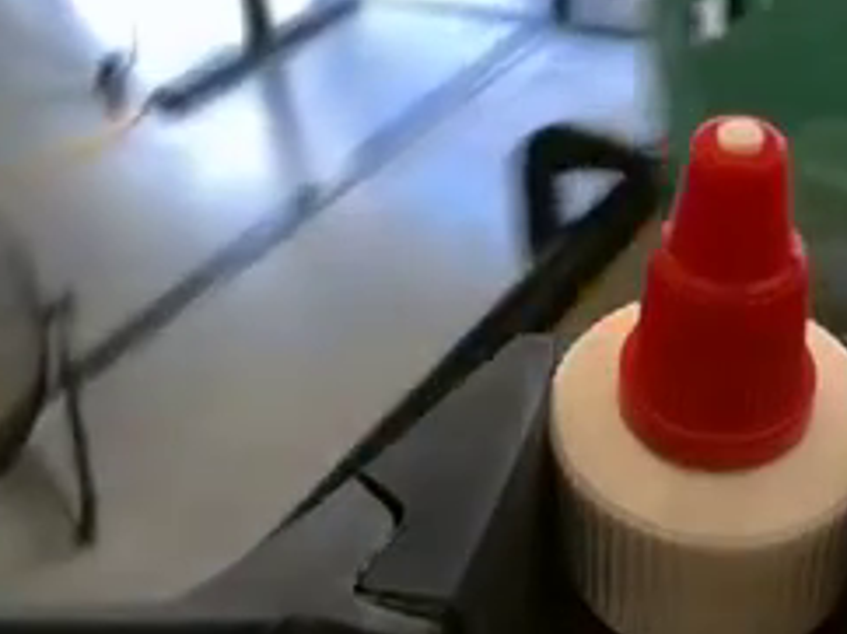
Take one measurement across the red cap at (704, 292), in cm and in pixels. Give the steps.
True size ≈ 1.2 cm
Edges: (645, 292), (806, 292)
Size in the image = 806 − 645 = 161 px
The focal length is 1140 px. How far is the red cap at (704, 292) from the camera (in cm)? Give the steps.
Distance from the camera = focal length × true size ÷ size in the image = 1140 × 1.2 ÷ 161 = 8.5 cm
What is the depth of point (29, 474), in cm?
167.6
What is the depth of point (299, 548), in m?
0.07
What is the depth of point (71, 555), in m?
1.53
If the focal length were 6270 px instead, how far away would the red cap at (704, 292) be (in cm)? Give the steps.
Distance from the camera = focal length × true size ÷ size in the image = 6270 × 1.2 ÷ 161 = 46.7 cm
